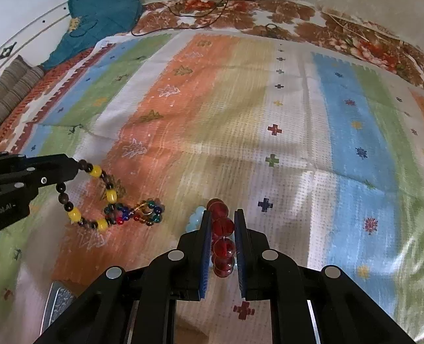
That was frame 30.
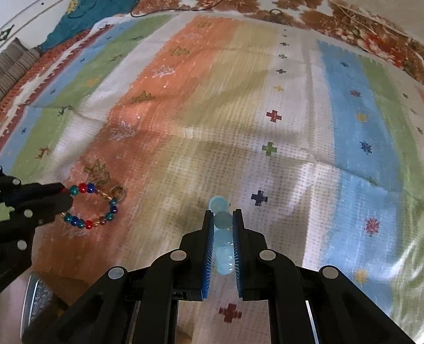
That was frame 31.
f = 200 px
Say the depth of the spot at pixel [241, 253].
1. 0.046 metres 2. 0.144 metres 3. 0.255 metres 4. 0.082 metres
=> 4. 0.082 metres
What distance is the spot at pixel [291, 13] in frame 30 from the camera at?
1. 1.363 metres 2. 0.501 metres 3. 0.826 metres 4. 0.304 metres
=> 2. 0.501 metres
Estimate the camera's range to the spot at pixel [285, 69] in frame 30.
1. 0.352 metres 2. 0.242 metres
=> 1. 0.352 metres
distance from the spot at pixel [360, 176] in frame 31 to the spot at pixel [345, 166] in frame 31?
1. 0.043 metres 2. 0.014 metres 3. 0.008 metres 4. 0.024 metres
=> 4. 0.024 metres
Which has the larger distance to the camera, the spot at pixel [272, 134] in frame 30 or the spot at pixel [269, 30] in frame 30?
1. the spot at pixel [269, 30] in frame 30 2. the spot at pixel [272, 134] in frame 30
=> 1. the spot at pixel [269, 30] in frame 30
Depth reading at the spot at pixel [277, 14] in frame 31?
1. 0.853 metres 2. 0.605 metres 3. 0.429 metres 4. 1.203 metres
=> 3. 0.429 metres
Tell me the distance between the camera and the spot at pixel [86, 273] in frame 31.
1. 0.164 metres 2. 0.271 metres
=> 1. 0.164 metres
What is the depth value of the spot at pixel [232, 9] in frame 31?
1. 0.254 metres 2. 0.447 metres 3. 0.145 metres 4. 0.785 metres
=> 2. 0.447 metres
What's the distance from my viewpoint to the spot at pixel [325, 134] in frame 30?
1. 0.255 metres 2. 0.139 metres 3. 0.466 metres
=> 1. 0.255 metres
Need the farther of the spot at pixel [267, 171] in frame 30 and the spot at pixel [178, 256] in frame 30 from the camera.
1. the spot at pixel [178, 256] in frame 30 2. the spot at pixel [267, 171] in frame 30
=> 2. the spot at pixel [267, 171] in frame 30
